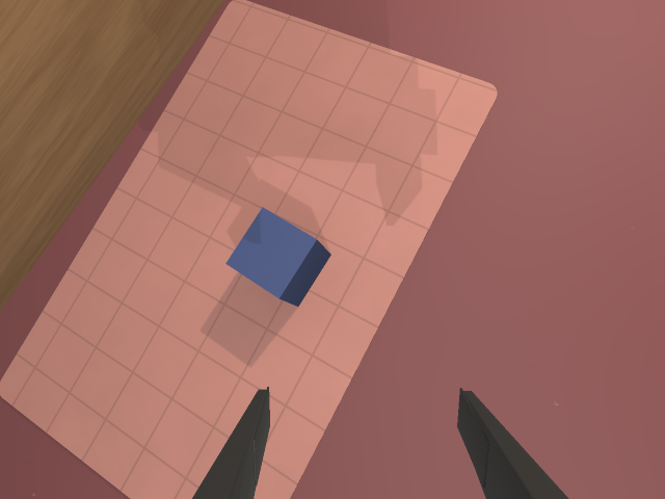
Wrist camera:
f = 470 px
Operator: Which is closer: point <132, 312>, the cube at <280, 257>?
Robot: The cube at <280, 257>
Operator: If you measured straight from the cube at <280, 257> to point <348, 445> with a ruler, what would you get?
Robot: 0.122 metres
Operator: which one closer to camera, point <105, 441> or point <579, 493>?
Robot: Point <579, 493>
Operator: How far is point <132, 312> from point <381, 165>?
Robot: 0.204 metres
